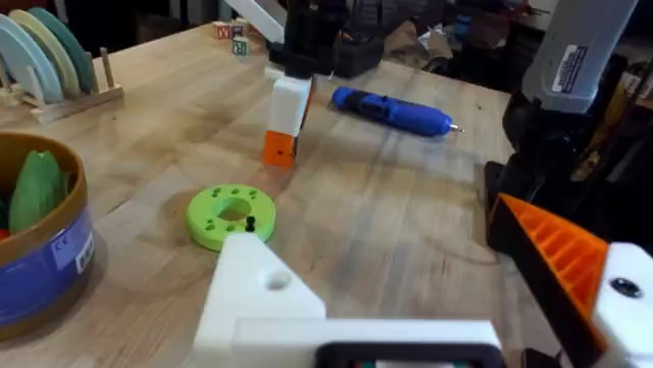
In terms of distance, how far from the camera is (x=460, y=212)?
0.476 meters

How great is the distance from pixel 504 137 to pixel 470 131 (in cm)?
6.3

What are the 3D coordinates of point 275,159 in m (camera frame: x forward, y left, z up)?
(0.478, 0.061, 0.035)

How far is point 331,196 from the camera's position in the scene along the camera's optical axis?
45.8 cm

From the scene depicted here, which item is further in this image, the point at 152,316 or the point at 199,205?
the point at 199,205

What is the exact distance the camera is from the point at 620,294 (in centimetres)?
10.3

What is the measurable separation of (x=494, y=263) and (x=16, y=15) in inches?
24.94

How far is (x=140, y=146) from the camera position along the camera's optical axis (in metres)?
0.478

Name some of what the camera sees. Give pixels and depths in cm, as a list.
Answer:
- wooden table [388, 194]: 48.0 cm

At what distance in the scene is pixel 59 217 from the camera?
23.4 cm

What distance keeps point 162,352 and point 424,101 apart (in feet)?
2.156

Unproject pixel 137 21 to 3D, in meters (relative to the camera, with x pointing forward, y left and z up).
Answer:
(2.773, 1.391, 1.234)

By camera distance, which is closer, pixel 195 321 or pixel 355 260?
pixel 195 321

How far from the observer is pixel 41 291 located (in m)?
0.246

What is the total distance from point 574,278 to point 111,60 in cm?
77.6

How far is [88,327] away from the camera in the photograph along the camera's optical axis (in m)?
0.280

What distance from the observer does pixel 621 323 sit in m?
0.095

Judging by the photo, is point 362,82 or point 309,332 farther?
point 362,82
